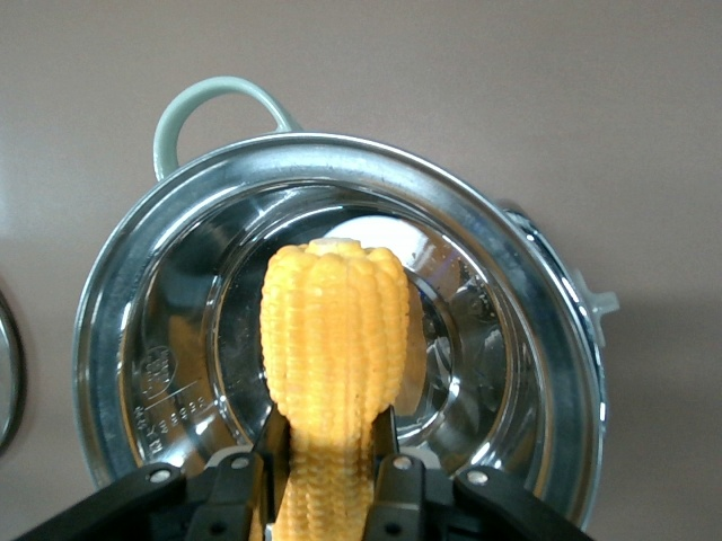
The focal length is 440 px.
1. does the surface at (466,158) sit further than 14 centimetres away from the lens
yep
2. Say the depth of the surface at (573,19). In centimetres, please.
26.5
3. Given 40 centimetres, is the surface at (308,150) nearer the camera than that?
yep
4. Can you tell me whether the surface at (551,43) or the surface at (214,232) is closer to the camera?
surface at (214,232)
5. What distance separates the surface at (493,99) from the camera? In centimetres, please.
28.1
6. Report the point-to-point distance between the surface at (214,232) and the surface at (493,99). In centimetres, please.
19.4
